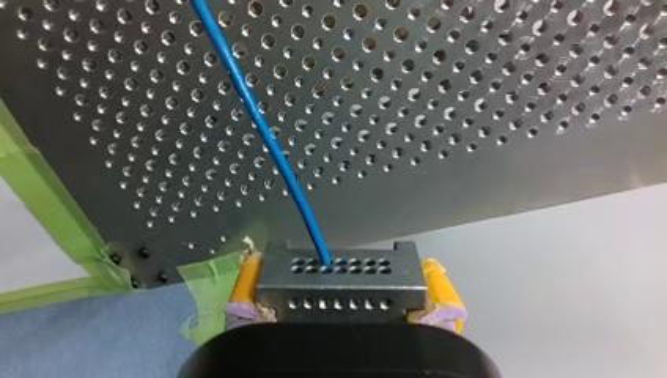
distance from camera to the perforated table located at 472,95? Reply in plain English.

Somewhere near 12.3in.

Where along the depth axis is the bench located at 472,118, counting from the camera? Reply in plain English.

The depth is 12.7in.

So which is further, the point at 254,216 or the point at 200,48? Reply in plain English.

The point at 254,216 is the more distant one.

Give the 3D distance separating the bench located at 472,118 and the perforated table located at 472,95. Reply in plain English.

~0.7in

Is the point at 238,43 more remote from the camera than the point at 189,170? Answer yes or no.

No

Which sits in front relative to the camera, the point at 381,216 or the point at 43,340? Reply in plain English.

The point at 381,216, I think.

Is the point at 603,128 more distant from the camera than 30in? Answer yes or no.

No

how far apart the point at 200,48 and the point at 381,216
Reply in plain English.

About 7.0in, straight-line.

